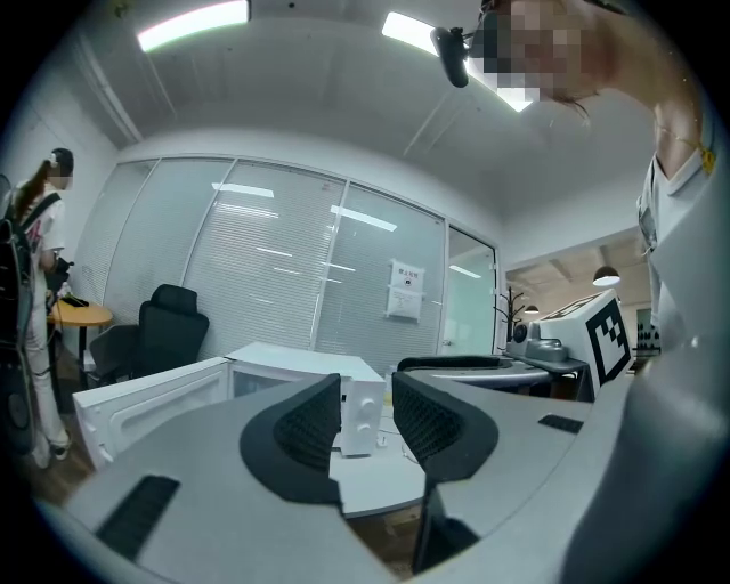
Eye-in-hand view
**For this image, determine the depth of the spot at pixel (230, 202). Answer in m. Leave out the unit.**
1.069

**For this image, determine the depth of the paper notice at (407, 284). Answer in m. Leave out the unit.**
1.404

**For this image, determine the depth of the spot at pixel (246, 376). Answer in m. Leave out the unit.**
0.397

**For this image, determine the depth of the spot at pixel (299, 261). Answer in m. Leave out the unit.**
1.185

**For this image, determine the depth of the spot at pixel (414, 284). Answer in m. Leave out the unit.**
1.423

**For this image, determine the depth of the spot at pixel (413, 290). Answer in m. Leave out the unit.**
1.413

